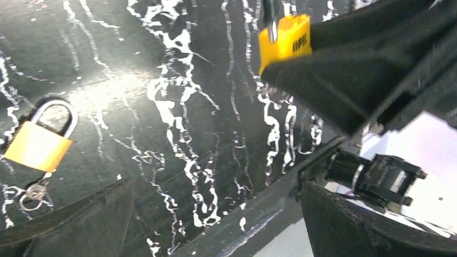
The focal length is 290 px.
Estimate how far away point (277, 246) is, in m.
0.53
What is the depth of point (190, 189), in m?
0.35
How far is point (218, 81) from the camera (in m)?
0.32
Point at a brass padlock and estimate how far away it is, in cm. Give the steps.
Position in the image: (37, 148)
Edge pixels: (27, 166), (66, 101)
Size in the image = √((66 − 27)² + (166 − 101)²) = 76 px
Real size ≈ 5.8 cm
Depth = focal length × real size ÷ size in the image = 290 × 5.8 ÷ 76 = 22.1 cm
